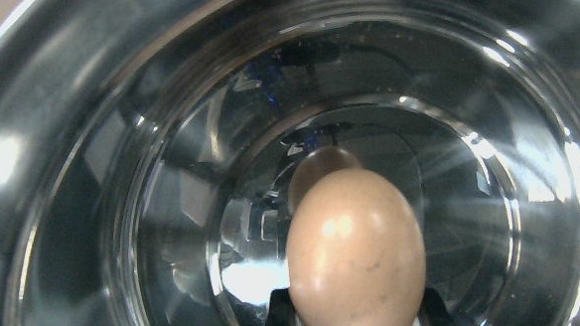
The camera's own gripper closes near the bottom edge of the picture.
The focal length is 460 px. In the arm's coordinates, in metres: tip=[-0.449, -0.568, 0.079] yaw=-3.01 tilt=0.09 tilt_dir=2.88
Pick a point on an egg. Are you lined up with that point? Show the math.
Egg: pixel (356, 248)
Where the gripper would land: (353, 316)
Offset right in the image ≈ -0.003 m
Offset up in the image ≈ 0.034 m
Image right, in the arm's axes = (cos(yaw), sin(yaw)) = (cos(-3.01), sin(-3.01)) = (-0.991, -0.131)
Image up, in the arm's axes = (-sin(yaw), cos(yaw)) = (0.131, -0.991)
Move = offset right × image right + offset up × image up = -0.003 × (-0.991, -0.131) + 0.034 × (0.131, -0.991) = (0.007, -0.033) m
New position = tip + move = (-0.449, -0.568) + (0.007, -0.033) = (-0.442, -0.601) m
Distance to move = √(0.007² + (-0.033)²) = 0.034 m
Lined up (within 0.02 m)? 0.034 ≥ 0.02, so no
